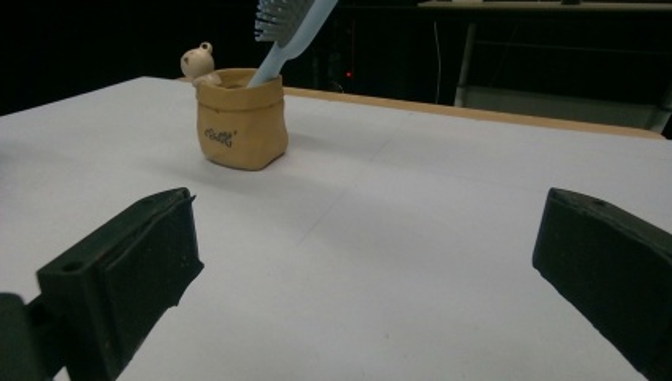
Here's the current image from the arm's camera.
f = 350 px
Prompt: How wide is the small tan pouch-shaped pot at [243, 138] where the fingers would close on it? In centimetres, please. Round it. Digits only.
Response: 8

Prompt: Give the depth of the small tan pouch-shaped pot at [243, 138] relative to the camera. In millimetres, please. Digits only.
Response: 300

